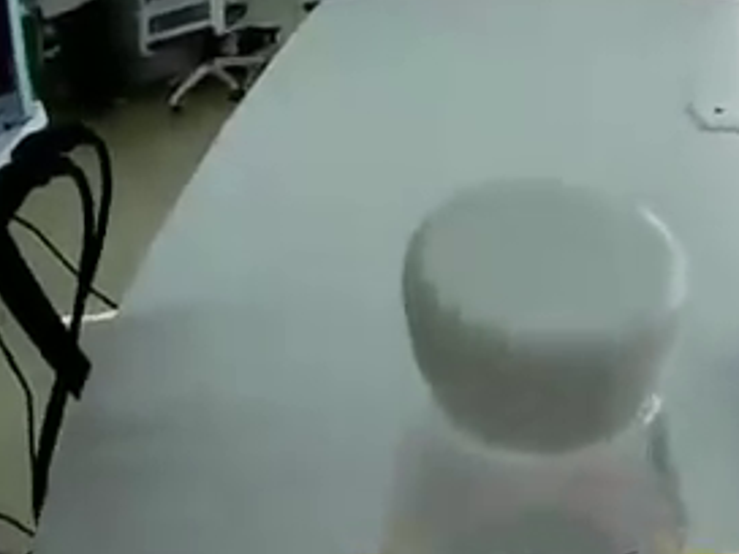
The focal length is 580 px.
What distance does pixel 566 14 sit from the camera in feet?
2.34

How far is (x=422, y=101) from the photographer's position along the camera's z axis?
20.45 inches

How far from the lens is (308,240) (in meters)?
0.38

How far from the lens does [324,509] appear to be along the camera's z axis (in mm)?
230

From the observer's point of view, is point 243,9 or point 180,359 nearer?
point 180,359

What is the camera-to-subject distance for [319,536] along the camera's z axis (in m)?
0.22

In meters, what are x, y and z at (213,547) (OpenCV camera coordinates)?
(-0.075, 0.113, 0.224)

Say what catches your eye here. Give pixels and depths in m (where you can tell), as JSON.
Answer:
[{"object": "white round counter", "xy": [547, 101], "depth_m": 0.489}, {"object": "clear plastic jar", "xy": [536, 452]}]

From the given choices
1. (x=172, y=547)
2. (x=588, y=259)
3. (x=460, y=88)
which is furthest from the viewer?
(x=460, y=88)

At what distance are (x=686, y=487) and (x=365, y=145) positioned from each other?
1.184 ft

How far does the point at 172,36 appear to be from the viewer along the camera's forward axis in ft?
8.35

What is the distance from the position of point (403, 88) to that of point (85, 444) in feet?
1.42

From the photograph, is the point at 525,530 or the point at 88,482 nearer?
the point at 525,530

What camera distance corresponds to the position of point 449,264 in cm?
6.6

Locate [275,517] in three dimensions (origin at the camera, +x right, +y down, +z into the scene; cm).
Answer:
(-4.5, 10.1, 23.1)

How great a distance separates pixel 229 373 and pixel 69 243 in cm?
200.8

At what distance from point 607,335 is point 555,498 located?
0.125 feet

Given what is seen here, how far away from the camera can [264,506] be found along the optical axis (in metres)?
0.24
